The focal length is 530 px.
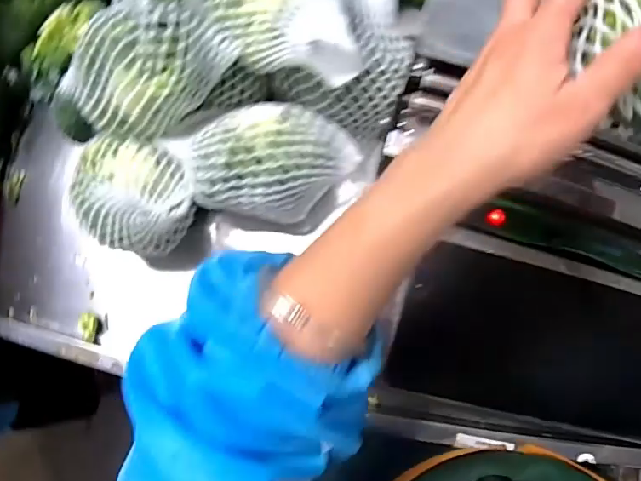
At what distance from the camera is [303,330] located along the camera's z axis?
9.13 inches

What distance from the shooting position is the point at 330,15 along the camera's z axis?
0.43m

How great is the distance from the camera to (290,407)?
0.683 ft

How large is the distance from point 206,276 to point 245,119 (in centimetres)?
26.9

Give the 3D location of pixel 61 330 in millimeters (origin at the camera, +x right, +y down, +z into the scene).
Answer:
(-316, 96, 568)

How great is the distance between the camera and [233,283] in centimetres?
26.1

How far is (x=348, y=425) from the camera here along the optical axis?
25.7 centimetres

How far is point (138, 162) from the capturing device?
0.49m

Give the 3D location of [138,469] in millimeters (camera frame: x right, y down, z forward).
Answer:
(-90, 101, 218)

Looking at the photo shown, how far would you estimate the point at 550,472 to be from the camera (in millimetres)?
384

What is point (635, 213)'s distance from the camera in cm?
46.9

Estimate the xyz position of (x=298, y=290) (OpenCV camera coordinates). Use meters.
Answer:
(-0.010, 0.023, 0.243)

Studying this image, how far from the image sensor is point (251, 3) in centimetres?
43.0
